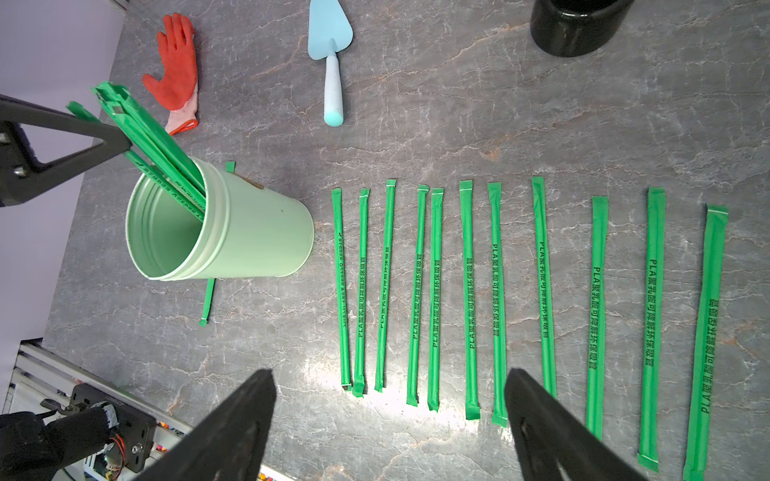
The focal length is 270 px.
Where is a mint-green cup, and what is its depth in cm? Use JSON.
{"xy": [252, 239], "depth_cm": 28.1}
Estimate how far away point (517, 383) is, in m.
0.085
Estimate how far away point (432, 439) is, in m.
0.291
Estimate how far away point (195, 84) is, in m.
0.478
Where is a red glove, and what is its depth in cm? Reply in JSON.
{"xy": [175, 92], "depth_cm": 48.7}
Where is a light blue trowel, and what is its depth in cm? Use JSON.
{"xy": [330, 31], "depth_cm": 39.4}
